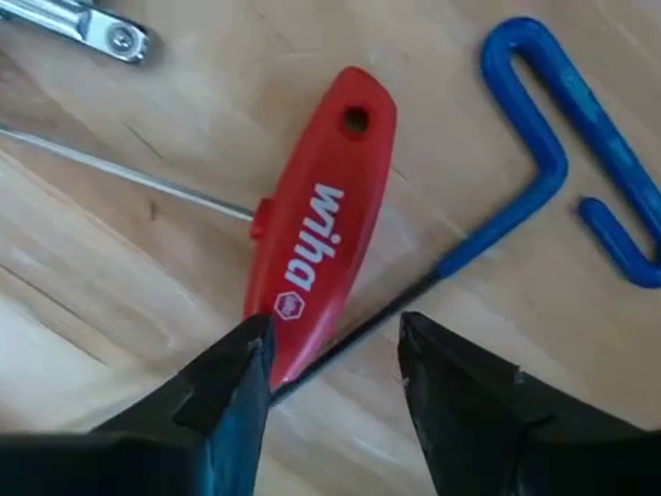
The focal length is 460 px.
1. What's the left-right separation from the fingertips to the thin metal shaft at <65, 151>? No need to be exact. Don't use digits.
Left: seven centimetres.
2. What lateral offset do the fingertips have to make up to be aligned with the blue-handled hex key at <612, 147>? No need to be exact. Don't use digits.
Right: six centimetres.
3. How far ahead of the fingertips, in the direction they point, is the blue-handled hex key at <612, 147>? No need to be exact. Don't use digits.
One centimetre.
